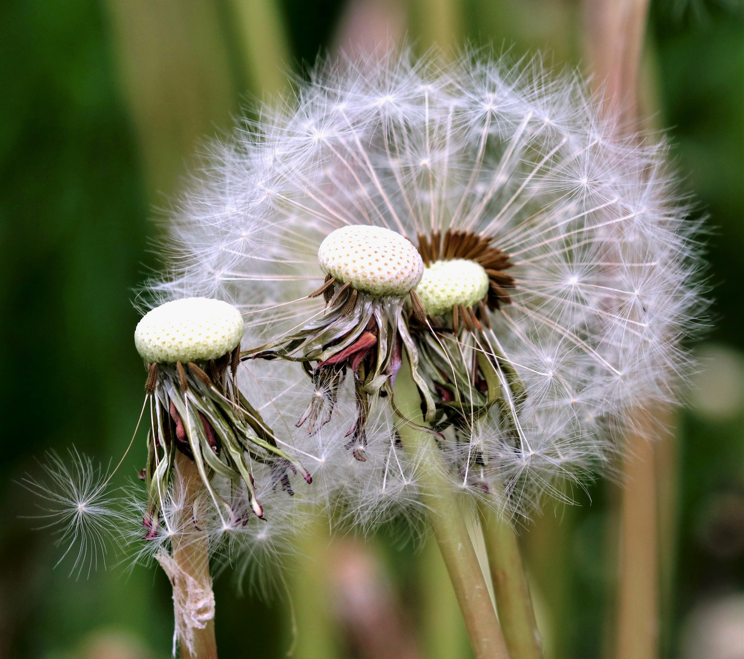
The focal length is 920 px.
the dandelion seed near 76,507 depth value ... 72 mm
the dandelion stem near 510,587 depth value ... 71 mm
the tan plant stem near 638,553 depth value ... 98 mm
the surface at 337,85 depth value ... 90 mm
